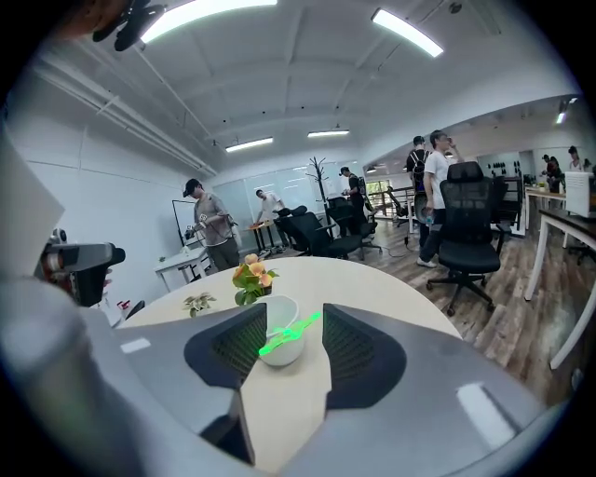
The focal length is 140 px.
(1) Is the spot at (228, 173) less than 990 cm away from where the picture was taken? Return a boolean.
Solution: True
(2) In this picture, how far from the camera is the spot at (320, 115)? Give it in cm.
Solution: 328.6
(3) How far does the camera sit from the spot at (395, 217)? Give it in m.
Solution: 3.764
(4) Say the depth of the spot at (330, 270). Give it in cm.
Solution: 53.4
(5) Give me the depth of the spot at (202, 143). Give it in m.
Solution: 2.952
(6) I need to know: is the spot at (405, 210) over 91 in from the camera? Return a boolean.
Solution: True
